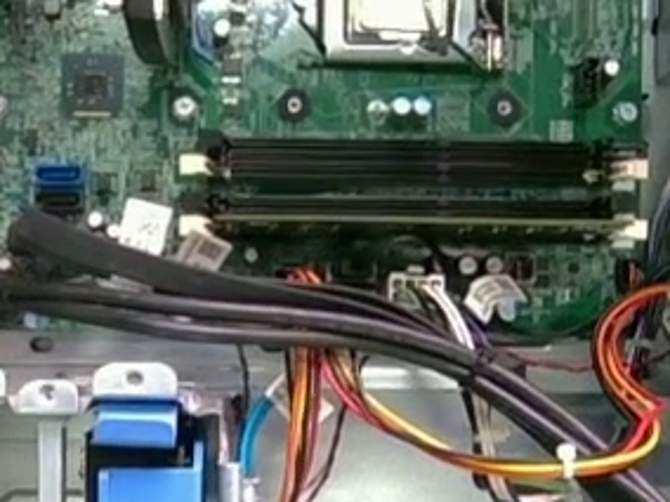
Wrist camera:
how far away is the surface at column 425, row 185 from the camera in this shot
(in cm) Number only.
33.6
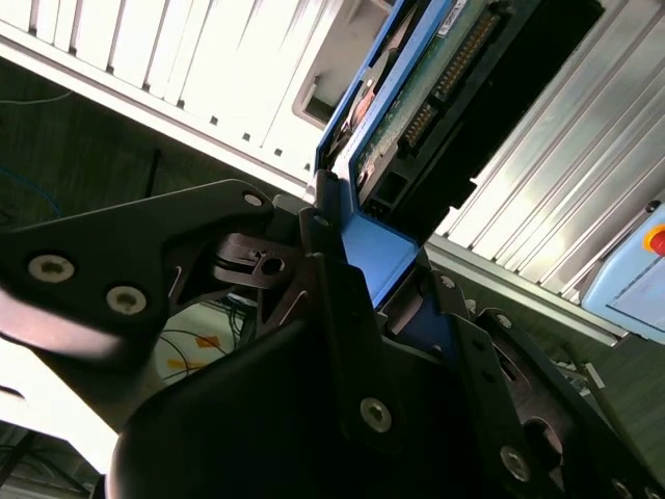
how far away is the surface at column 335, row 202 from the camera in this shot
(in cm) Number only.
14.5
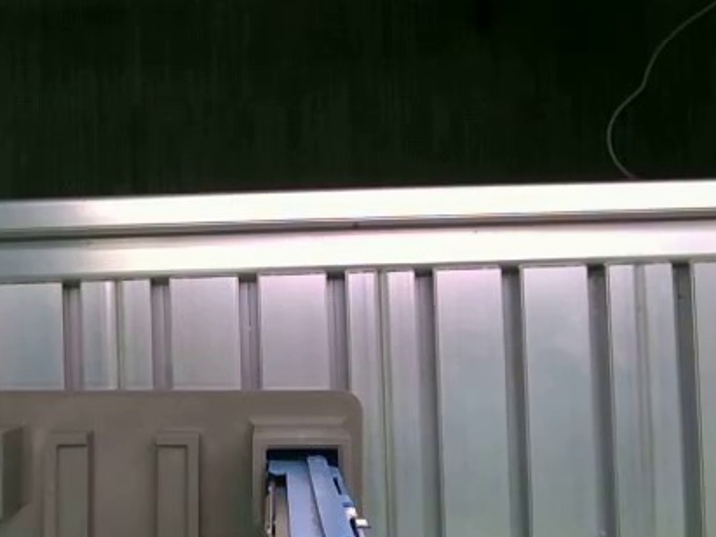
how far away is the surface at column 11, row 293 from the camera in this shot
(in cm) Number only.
29.4
